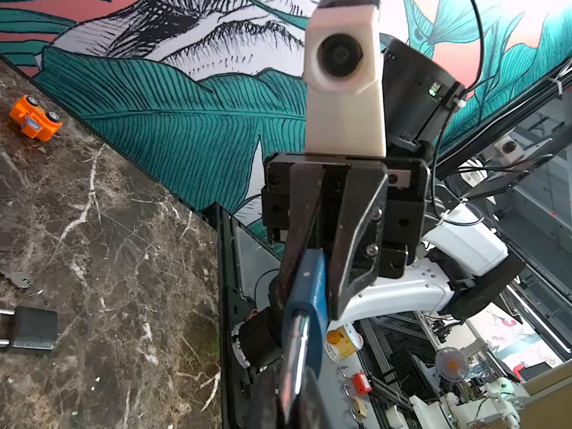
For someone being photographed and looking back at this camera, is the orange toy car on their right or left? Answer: right
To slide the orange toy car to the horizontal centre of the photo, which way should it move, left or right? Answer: right
